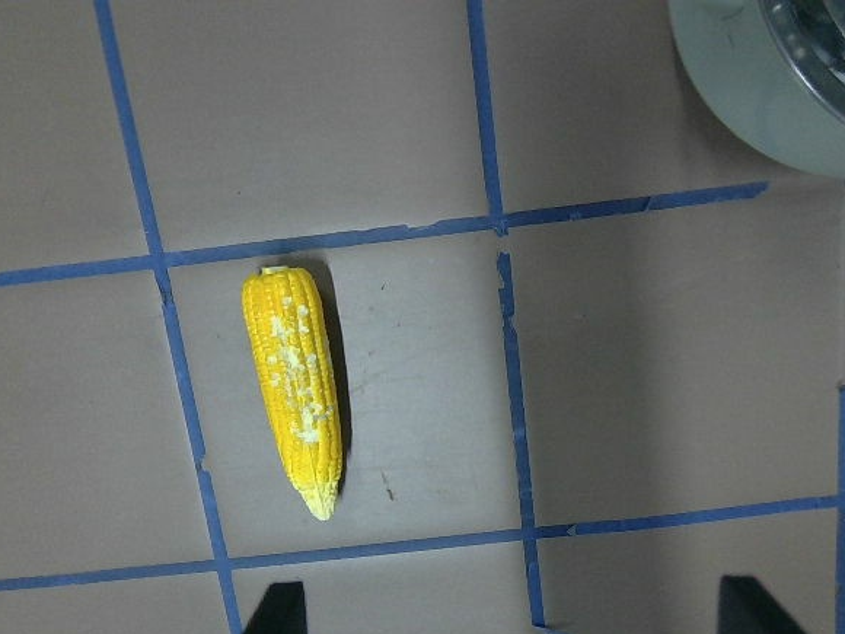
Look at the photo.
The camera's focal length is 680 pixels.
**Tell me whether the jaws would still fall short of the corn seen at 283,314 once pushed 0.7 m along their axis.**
no

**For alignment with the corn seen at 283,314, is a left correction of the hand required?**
yes

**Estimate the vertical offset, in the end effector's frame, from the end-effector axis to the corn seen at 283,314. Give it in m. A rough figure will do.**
up by 0.05 m

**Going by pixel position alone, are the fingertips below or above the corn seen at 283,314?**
below

